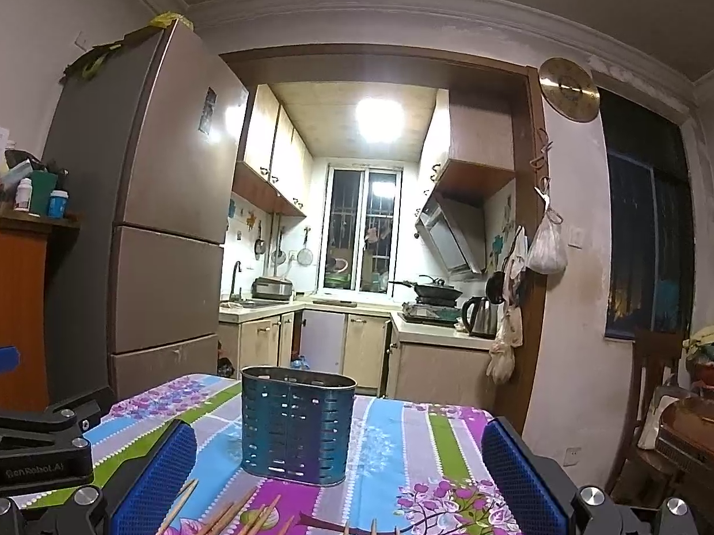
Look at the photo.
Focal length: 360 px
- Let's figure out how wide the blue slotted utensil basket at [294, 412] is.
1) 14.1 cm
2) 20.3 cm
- 1
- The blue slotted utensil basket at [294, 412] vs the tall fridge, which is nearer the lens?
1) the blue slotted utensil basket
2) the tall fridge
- 1
